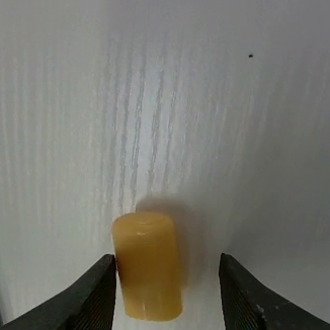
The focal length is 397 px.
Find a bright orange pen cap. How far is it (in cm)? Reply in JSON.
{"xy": [148, 266], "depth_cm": 14.4}
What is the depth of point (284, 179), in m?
0.136
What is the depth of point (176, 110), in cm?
13.9
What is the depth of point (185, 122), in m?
0.139
